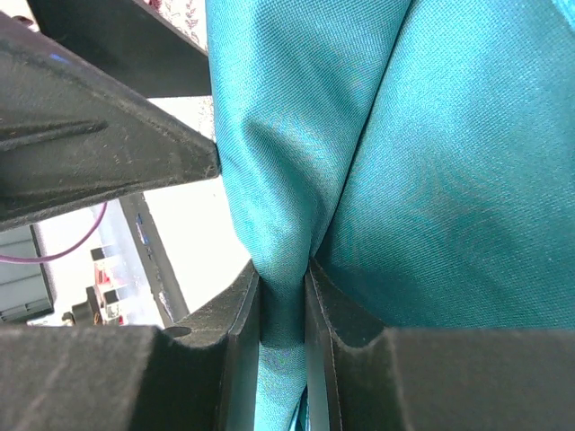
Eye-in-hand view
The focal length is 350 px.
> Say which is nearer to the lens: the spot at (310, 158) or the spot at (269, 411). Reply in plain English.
Closer: the spot at (310, 158)
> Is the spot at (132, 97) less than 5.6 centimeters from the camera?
no
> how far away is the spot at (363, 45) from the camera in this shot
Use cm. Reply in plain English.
8.9 centimeters.
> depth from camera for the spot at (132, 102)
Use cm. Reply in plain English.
The depth is 9.5 centimeters.
